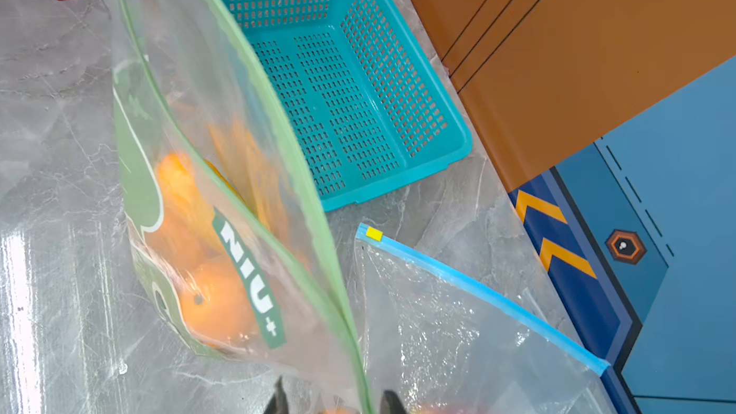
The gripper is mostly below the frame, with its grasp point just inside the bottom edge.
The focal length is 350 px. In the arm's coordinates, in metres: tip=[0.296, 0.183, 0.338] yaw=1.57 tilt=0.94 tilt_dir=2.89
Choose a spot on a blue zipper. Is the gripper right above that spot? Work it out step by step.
Blue zipper: at (368, 235)
Going straight down, the gripper lands at: (239, 391)
Offset right in the picture ≈ 0.086 m
Offset up in the picture ≈ 0.120 m
Picture right, in the arm's axes = (cos(yaw), sin(yaw)) = (cos(1.57), sin(1.57)) = (0.001, 1.000)
Picture up, in the arm's axes = (-sin(yaw), cos(yaw)) = (-1.000, 0.001)
Move = offset right · picture right + offset up · picture up = 0.086 · (0.001, 1.000) + 0.120 · (-1.000, 0.001) = (-0.120, 0.086) m
New position = tip + move = (0.296, 0.183) + (-0.120, 0.086) = (0.176, 0.269) m
Distance to move = √((-0.120)² + 0.086²) = 0.148 m
Lined up (within 0.02 m)? 0.148 ≥ 0.02, so no
